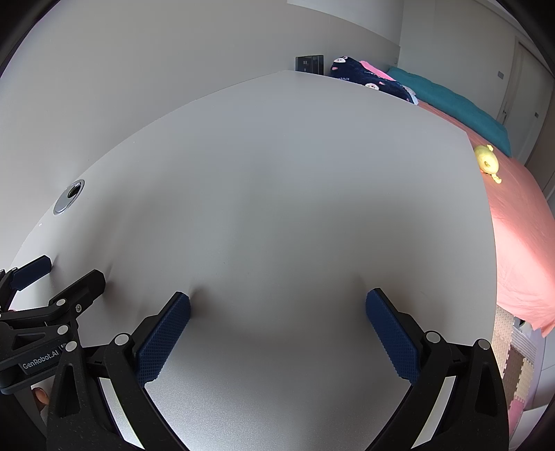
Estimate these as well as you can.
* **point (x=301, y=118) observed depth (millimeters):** 246
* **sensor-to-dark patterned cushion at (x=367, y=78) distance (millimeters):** 495
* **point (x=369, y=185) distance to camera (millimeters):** 167
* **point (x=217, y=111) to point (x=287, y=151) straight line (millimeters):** 163
